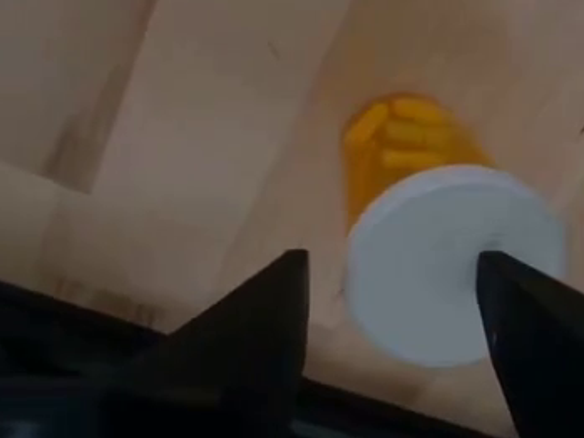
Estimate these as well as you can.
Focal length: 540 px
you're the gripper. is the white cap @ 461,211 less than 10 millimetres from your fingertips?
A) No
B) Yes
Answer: A
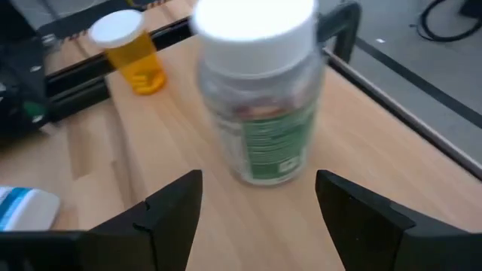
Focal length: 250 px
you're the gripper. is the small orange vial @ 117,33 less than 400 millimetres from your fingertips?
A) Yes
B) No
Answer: A
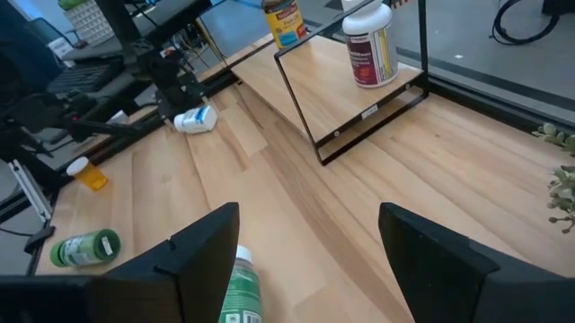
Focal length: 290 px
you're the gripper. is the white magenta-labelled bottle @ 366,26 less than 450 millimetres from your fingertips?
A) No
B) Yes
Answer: B
